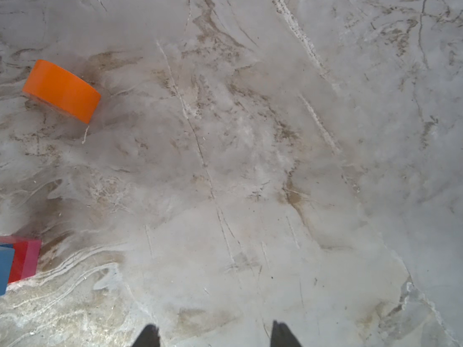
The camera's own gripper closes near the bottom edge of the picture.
**Question:** How far apart are the fingertips and the dome at (61, 89) in cm?
**Answer:** 24.9 cm

